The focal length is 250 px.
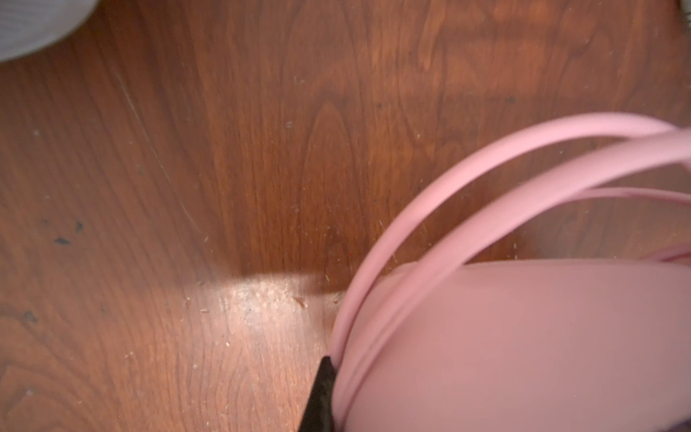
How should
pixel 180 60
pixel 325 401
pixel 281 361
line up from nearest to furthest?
1. pixel 325 401
2. pixel 180 60
3. pixel 281 361

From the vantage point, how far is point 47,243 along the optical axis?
0.091 m

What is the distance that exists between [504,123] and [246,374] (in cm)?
18.4

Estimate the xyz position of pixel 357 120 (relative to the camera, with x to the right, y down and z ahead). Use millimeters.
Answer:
(5, -39, 111)

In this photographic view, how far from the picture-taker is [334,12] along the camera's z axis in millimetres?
98

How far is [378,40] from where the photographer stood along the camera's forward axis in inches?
4.14

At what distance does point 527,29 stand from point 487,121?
0.133ft

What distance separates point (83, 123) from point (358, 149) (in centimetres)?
10.2

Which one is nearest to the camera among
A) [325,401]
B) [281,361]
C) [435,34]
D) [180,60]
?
[325,401]

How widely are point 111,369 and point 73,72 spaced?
11.5 cm

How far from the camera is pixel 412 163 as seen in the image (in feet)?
0.405

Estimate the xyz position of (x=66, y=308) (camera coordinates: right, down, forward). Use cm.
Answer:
(-11.6, 3.6, 9.8)

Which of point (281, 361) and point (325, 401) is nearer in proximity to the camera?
point (325, 401)

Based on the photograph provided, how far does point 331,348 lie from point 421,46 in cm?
12.0

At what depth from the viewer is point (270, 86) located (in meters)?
0.099

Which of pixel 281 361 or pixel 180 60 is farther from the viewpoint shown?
pixel 281 361

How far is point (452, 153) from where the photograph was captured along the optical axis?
12.8 centimetres

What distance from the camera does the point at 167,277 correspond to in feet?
0.348

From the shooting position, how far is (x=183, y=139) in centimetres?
9.5

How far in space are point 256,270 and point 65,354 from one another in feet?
0.285

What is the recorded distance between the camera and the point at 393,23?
105mm

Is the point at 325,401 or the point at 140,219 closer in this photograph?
the point at 325,401

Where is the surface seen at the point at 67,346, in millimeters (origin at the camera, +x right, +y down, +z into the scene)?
(-120, 52, 102)
